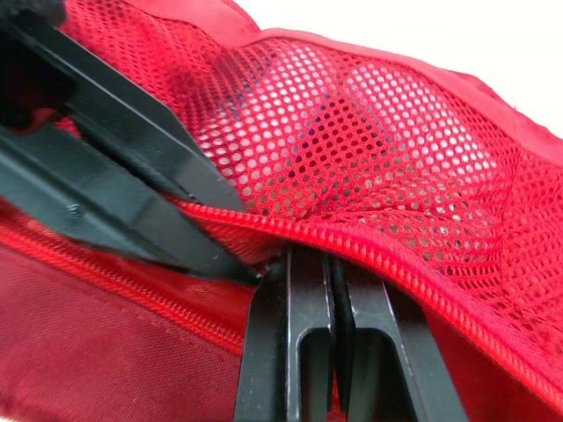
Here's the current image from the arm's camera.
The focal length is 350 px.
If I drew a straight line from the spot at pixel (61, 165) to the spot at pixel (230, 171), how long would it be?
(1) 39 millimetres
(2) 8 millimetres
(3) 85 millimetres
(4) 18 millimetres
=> (1) 39 millimetres
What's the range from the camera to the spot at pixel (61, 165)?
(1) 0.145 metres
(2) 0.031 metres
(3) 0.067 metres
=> (3) 0.067 metres
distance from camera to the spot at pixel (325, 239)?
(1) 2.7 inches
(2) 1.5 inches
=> (1) 2.7 inches
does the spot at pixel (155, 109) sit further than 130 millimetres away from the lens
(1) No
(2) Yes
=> (1) No
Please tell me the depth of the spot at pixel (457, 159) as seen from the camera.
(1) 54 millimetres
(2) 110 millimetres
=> (2) 110 millimetres
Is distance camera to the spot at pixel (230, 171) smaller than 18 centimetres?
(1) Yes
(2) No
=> (1) Yes
